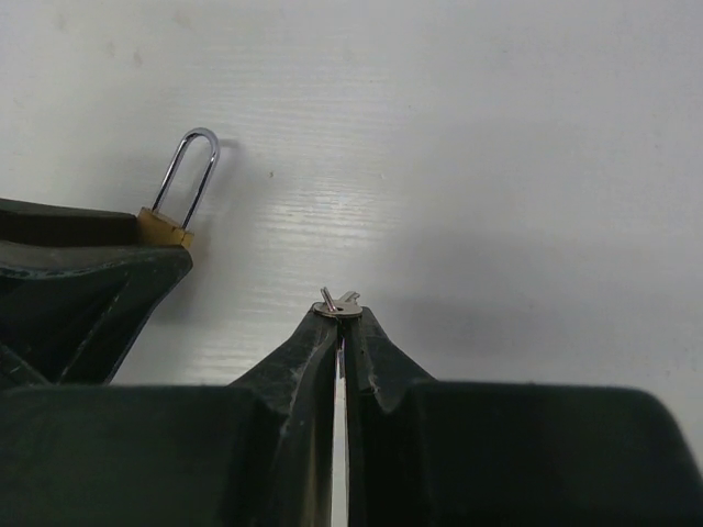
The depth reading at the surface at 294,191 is 22.2 centimeters.
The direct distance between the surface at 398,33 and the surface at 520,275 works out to 13.6 centimeters.
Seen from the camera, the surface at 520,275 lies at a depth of 21.6 centimeters.
